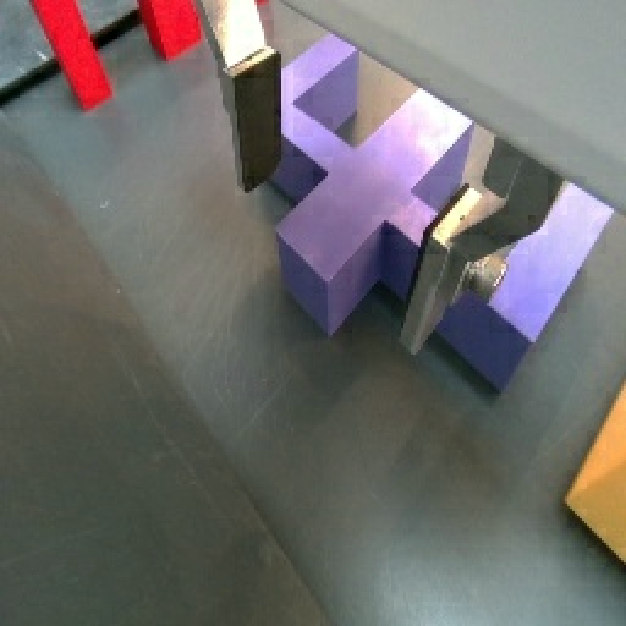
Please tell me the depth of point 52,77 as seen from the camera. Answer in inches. 10.9 in
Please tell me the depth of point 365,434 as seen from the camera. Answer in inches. 5.8 in
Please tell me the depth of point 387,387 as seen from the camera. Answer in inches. 6.1 in
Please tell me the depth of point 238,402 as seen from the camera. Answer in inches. 6.1 in
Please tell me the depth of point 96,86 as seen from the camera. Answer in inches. 9.9 in
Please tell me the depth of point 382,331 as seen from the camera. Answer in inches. 6.5 in
